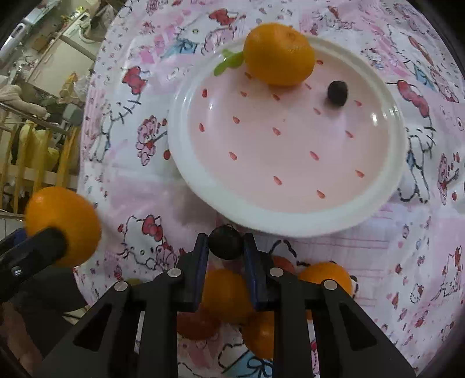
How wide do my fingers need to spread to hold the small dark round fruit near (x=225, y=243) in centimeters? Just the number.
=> 2.6
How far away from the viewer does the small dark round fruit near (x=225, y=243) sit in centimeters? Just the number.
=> 11.6
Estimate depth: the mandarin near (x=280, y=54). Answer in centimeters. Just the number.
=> 10.3
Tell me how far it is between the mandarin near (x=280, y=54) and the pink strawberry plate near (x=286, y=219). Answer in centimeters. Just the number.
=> 12.2
